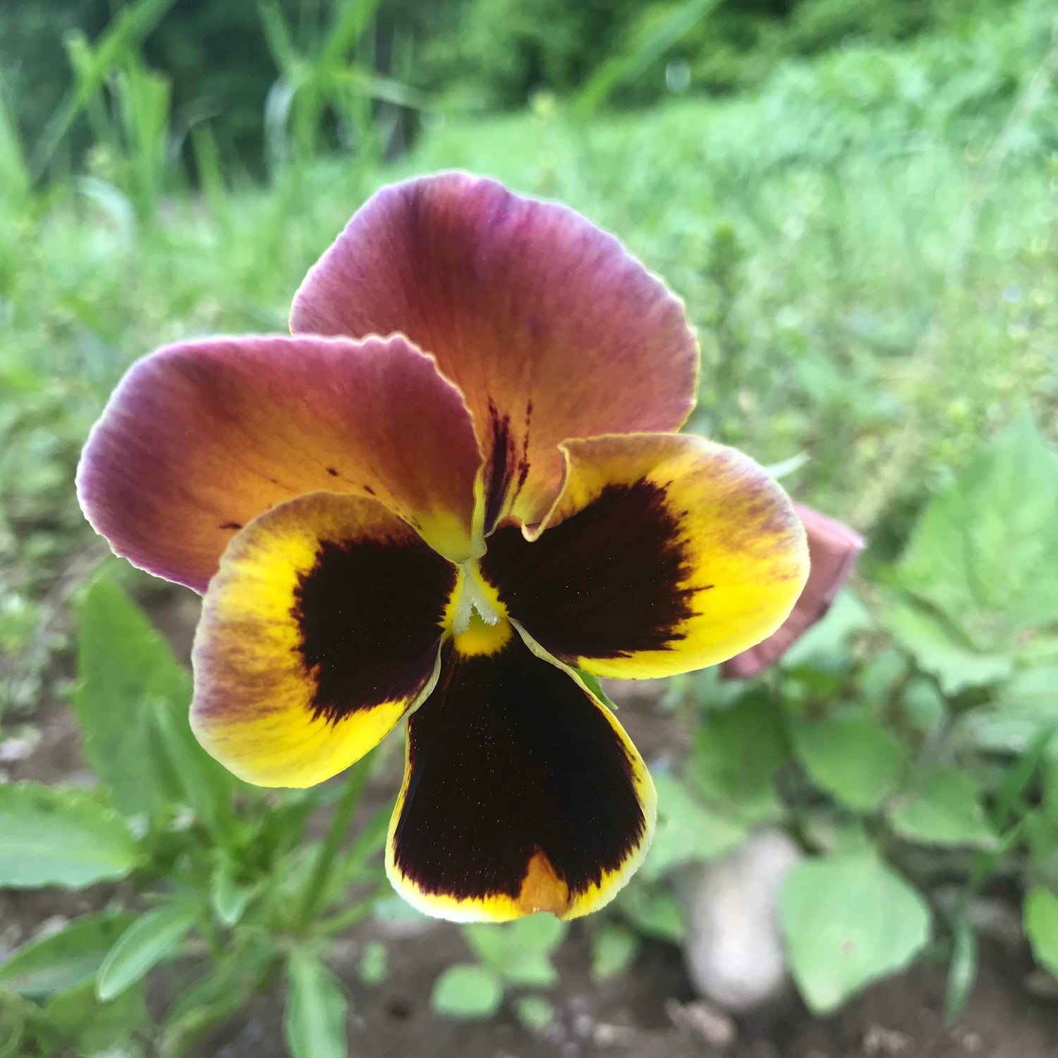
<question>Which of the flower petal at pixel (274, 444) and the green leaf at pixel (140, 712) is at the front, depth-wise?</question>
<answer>The flower petal</answer>
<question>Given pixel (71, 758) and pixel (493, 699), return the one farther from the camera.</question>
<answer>Pixel (71, 758)</answer>
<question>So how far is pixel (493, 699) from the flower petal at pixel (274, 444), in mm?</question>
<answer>33 mm</answer>
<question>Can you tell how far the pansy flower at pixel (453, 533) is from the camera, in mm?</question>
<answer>128 mm</answer>
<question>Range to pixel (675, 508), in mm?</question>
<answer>117 mm</answer>
